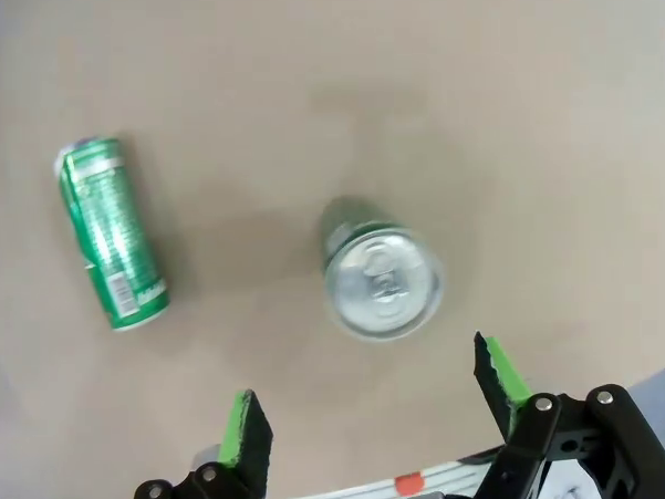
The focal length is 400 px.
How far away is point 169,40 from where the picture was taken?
25.5cm

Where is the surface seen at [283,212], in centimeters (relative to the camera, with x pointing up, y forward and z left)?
(2.7, 29.7, 3.7)

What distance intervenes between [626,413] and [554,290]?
282 mm

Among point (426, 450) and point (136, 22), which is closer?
point (136, 22)

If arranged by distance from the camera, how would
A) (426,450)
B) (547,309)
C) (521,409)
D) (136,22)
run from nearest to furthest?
1. (521,409)
2. (136,22)
3. (547,309)
4. (426,450)

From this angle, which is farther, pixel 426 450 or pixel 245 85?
pixel 426 450

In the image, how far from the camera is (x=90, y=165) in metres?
0.23

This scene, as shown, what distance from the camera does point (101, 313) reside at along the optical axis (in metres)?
0.31

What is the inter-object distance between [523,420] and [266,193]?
0.795ft

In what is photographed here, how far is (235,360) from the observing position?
1.067ft

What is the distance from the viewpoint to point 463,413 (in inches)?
14.13

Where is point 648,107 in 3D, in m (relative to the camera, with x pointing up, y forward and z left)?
(0.145, 0.289, -0.309)

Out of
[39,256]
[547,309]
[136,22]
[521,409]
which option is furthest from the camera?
[547,309]

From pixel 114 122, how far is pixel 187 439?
295mm

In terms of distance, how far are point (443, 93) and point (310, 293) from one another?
0.19 metres

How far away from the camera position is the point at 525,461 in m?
0.07

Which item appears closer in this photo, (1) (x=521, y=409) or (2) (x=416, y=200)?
(1) (x=521, y=409)

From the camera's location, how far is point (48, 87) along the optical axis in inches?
9.96

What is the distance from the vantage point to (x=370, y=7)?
26.0 cm

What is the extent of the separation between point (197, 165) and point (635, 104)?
397mm

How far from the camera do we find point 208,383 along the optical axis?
330 mm

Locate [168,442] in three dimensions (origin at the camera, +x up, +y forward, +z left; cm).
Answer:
(-18.9, 34.4, 16.5)

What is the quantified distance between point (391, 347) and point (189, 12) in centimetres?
31.7
